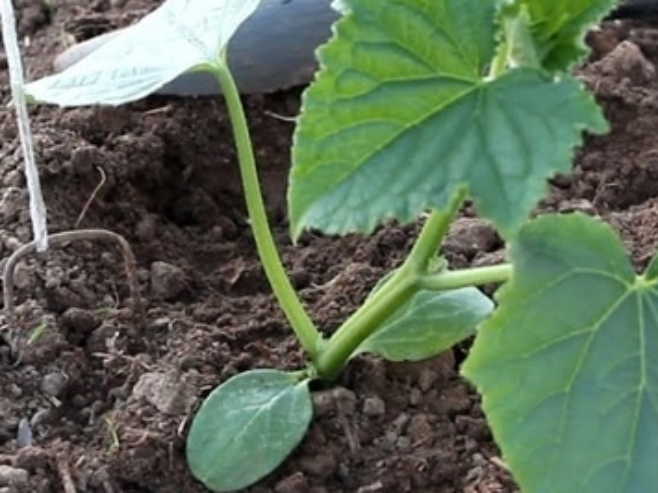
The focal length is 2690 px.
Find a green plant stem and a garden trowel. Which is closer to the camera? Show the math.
Green plant stem: at (262, 221), depth ≈ 88.6 cm
Garden trowel: at (316, 12), depth ≈ 101.1 cm
Compare the depths: 88.6 < 101.1
Closer: green plant stem
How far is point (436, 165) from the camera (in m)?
0.773
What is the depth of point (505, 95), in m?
0.778
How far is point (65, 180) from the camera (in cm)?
99.9
